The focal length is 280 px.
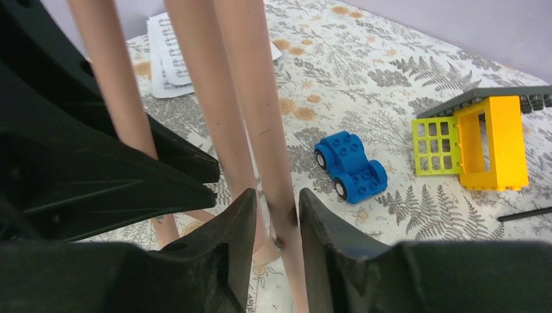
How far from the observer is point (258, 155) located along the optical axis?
123mm

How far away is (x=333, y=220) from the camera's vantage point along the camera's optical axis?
0.318ft

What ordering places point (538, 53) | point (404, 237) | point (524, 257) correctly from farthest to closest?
1. point (538, 53)
2. point (404, 237)
3. point (524, 257)

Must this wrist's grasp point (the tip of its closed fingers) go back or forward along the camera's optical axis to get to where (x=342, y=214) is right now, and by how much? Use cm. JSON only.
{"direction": "forward", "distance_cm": 18.2}

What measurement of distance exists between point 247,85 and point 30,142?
3.44 inches

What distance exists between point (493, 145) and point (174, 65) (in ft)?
1.66

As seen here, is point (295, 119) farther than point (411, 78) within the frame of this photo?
No

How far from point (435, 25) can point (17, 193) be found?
680 millimetres

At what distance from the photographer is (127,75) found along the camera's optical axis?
0.10 metres

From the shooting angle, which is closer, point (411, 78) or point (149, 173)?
point (149, 173)

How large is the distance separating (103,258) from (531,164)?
49.4 centimetres

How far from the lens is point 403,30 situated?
23.17 inches

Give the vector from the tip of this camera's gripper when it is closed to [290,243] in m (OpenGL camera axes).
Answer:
(0.007, -0.027, -0.002)

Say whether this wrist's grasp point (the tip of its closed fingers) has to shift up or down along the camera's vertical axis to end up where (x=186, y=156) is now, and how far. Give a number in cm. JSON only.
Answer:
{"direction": "up", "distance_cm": 2.0}

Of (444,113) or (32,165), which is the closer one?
(32,165)

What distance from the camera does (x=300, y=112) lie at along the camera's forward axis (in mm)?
439

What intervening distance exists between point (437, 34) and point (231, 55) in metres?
0.62

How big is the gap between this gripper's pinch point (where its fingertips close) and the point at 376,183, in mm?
217

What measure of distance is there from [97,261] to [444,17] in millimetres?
682

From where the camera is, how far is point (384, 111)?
17.29 inches

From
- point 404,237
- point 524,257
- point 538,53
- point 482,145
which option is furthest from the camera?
point 538,53

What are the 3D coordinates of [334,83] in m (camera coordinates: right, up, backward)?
(0.096, 0.130, -0.483)

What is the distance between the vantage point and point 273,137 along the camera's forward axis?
4.61 inches

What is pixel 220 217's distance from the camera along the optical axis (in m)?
0.10

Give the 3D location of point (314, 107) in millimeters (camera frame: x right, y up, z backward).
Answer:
(56, 83, -447)

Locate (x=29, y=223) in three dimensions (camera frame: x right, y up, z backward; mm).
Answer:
(-107, -27, -120)

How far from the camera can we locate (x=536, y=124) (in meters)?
0.42
